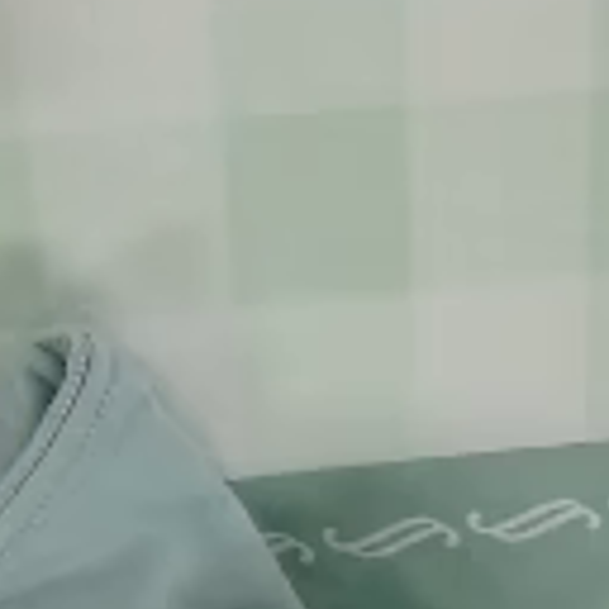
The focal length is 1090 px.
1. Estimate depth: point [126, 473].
0.230 m
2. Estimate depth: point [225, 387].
0.254 m
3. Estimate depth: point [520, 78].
0.253 m
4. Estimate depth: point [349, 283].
0.254 m
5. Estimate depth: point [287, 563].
0.264 m
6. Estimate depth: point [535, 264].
0.261 m
